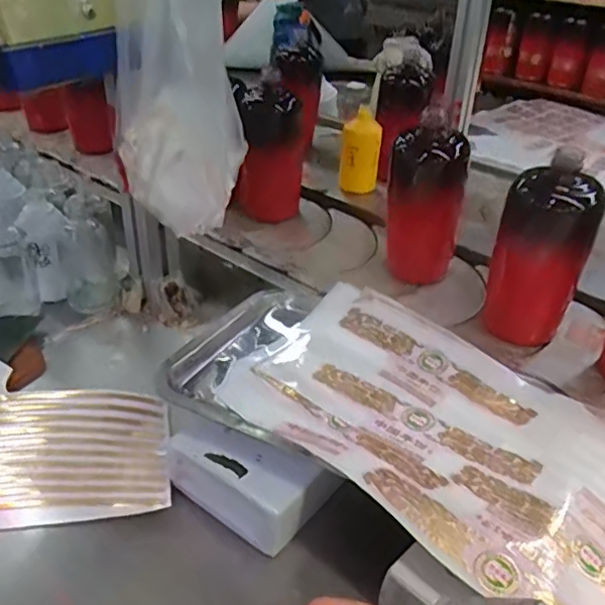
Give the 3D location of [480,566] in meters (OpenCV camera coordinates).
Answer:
(0.101, 0.149, 0.334)

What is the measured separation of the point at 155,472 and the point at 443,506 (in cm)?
21.8

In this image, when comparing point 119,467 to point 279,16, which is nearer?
point 119,467

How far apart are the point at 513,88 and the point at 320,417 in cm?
131.4

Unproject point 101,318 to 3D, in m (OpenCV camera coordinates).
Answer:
(-0.216, 0.017, 0.632)

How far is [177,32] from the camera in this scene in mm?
455

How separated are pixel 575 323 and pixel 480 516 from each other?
0.33 metres

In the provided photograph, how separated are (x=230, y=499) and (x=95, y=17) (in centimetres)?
36.0

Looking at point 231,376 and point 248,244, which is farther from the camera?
point 248,244

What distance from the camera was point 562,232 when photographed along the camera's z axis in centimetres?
53.1

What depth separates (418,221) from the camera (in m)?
0.64

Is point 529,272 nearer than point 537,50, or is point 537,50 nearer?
point 529,272

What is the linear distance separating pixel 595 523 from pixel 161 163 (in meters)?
0.42

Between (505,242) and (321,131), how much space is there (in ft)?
2.00

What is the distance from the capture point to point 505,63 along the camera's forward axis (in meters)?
1.47

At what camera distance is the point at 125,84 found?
46.2 centimetres

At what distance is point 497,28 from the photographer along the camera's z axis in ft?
4.66

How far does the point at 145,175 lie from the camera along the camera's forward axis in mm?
496

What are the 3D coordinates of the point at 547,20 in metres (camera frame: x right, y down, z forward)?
(0.568, -0.655, 1.370)

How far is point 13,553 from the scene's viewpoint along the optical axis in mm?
400

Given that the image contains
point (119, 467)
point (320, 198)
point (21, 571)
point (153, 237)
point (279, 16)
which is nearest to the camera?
point (21, 571)

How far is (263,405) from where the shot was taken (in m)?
0.46

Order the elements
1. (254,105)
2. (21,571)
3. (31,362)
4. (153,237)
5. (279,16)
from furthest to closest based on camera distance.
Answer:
(279,16) → (254,105) → (153,237) → (31,362) → (21,571)
